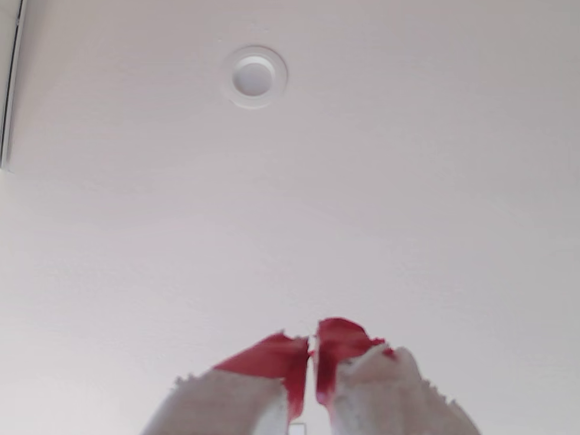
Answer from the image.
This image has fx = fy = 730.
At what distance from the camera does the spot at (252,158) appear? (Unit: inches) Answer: About 42.3 inches from the camera.
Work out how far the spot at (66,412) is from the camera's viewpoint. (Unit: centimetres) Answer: Depth: 105.0 centimetres.
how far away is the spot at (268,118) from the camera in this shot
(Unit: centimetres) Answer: The spot at (268,118) sits about 108.0 centimetres away.
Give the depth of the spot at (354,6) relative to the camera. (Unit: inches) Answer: Roughly 43.0 inches from the viewpoint.
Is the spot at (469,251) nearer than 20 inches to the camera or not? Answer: No
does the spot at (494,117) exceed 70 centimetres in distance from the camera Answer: Yes
